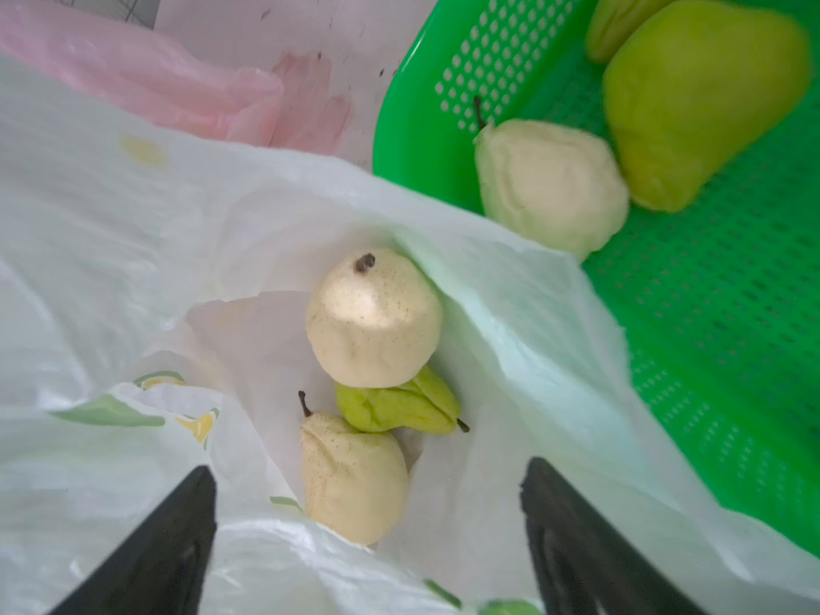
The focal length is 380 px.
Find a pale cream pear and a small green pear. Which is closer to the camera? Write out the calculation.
Pale cream pear: pixel (374, 315), depth ≈ 19.1 cm
Small green pear: pixel (397, 408), depth ≈ 24.6 cm
Compare the depths: 19.1 < 24.6
Answer: pale cream pear
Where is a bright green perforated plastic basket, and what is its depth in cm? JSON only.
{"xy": [771, 346], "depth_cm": 19.8}
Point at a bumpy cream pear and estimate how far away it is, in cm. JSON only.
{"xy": [552, 185], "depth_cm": 18.7}
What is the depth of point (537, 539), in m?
0.089
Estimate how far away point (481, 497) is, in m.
0.261
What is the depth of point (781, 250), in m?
0.196
